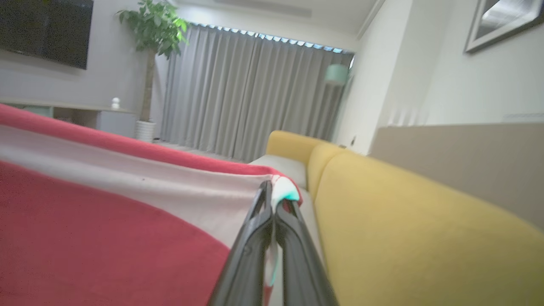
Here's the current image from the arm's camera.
depth from camera for the point at (94, 99)
Answer: 2.44 m.
depth from camera for the point at (390, 29)
Answer: 1.72 m.
depth from camera for the point at (473, 60)
Answer: 1.06 m.
depth from camera for the point at (111, 97)
Answer: 2.63 m.
